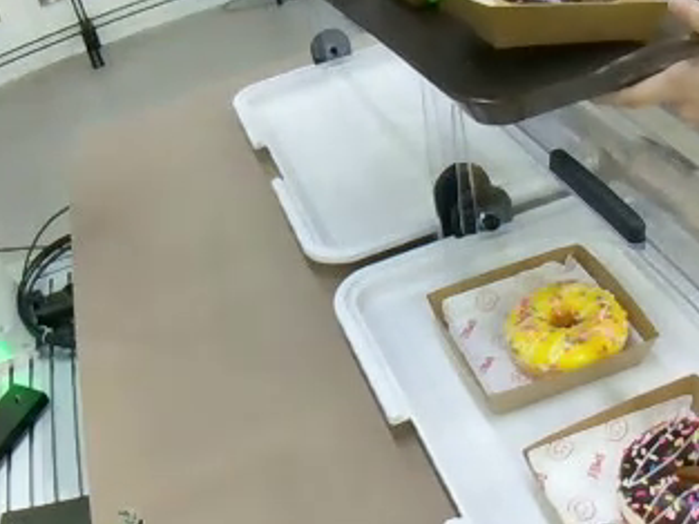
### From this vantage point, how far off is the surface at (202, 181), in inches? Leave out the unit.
38.0

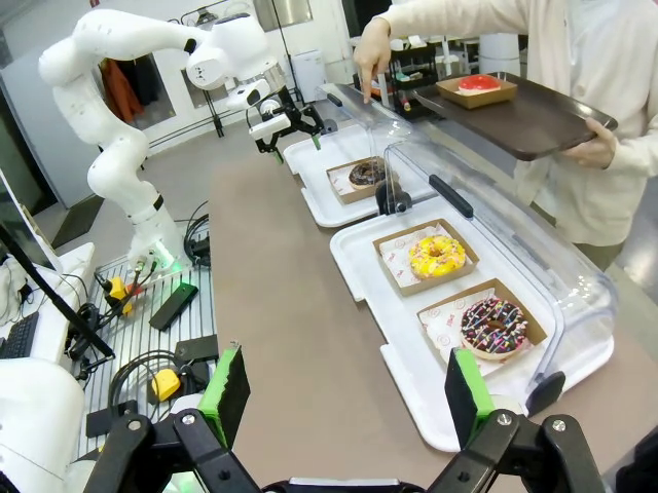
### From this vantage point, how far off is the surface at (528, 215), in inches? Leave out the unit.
16.6

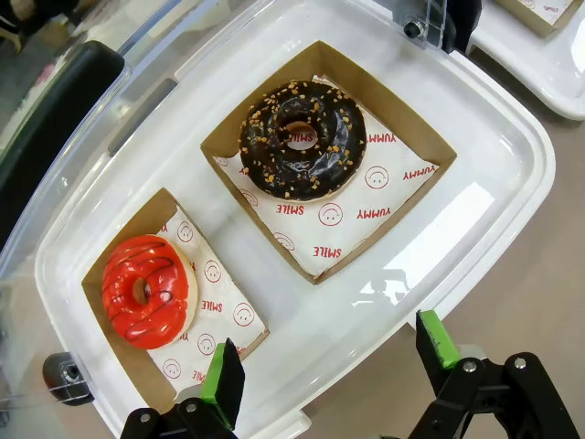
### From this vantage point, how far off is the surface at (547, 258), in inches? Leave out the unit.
8.1

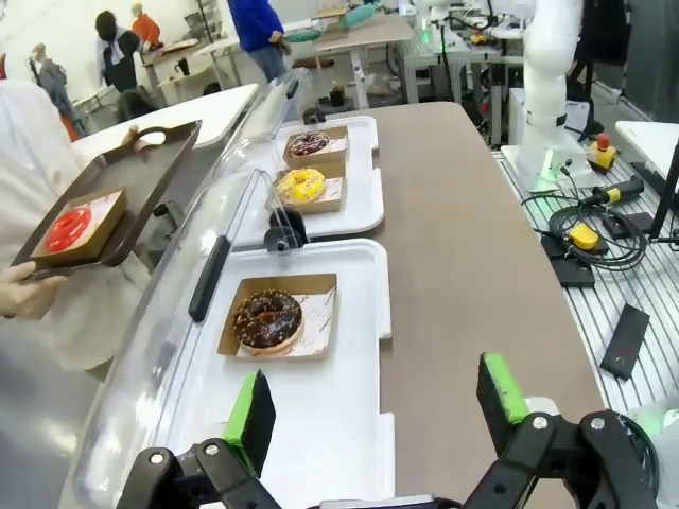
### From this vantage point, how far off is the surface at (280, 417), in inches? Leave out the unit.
16.1

